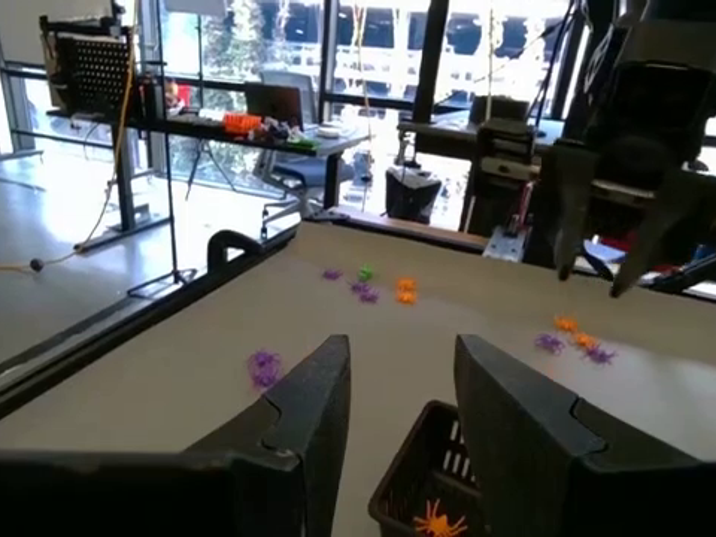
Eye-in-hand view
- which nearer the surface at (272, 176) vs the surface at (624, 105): The surface at (624, 105)
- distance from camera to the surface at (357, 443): 38.5 centimeters
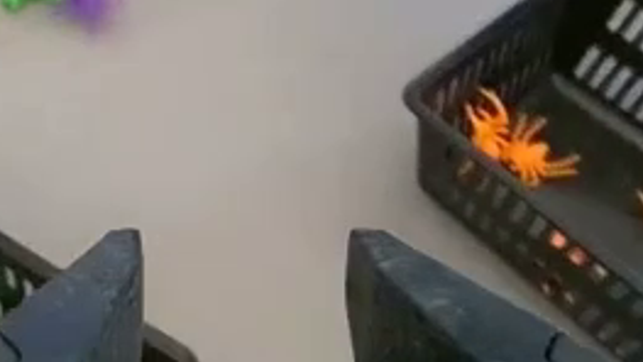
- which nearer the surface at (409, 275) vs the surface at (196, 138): The surface at (409, 275)
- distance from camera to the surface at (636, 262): 31.6 centimeters
